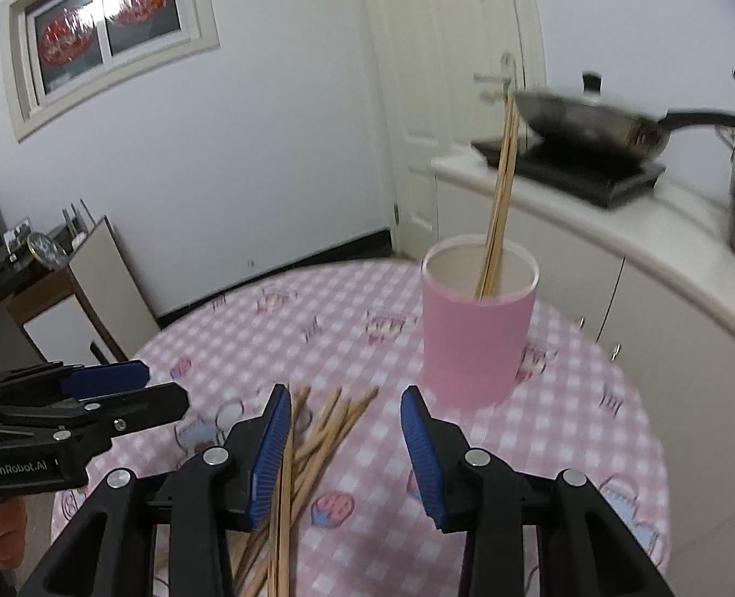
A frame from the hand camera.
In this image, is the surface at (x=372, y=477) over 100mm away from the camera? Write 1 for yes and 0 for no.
1

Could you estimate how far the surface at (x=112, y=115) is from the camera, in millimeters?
roughly 968mm

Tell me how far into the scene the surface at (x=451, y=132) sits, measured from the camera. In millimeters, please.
roughly 1142mm

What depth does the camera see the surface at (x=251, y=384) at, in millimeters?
roughly 296mm

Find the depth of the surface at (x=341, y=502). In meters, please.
roughly 0.197m

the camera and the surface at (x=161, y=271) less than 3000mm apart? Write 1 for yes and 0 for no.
1

